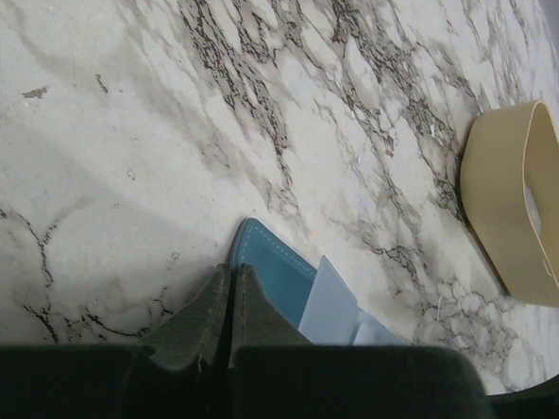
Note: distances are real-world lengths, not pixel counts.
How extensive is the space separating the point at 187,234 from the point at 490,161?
0.23 meters

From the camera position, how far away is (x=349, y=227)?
21.0 centimetres

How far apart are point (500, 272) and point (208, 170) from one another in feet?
0.97

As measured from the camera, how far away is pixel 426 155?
0.27m

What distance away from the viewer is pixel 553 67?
0.53m

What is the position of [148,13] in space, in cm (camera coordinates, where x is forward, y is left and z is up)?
(13.4, 4.4, 6.5)

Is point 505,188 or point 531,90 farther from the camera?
point 531,90

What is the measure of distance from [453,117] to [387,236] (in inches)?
4.96

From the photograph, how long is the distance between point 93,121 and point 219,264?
61 millimetres

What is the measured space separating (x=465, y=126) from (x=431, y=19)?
0.08 meters

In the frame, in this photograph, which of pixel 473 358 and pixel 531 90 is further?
pixel 531 90

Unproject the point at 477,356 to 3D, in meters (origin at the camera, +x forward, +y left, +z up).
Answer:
(0.325, -0.154, -0.115)

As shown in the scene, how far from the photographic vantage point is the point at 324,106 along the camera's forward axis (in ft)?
0.65

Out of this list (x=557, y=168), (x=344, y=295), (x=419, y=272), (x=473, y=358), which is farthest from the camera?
(x=557, y=168)

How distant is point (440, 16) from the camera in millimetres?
295

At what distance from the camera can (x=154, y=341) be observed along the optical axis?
0.08 meters

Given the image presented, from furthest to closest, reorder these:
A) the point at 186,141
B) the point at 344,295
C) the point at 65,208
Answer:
the point at 344,295 > the point at 186,141 > the point at 65,208

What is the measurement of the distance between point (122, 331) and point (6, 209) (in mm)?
49

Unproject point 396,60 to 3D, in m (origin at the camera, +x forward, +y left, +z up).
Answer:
(0.249, -0.069, 0.088)

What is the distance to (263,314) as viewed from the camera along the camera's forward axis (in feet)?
0.31

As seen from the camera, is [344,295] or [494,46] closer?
[344,295]

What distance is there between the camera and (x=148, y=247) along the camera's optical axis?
13.1 centimetres

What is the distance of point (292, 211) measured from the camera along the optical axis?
18.0 cm
